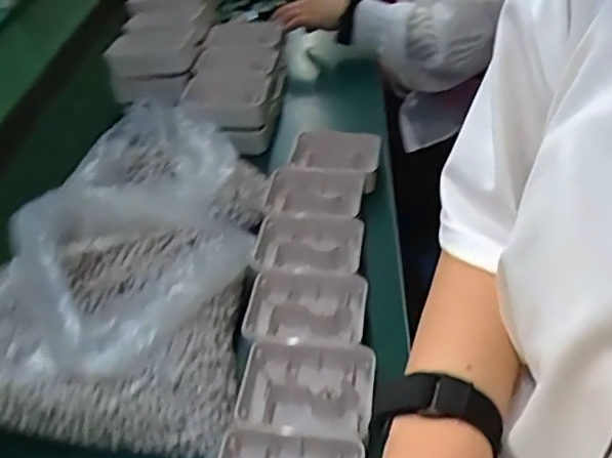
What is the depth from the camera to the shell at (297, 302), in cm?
65.8
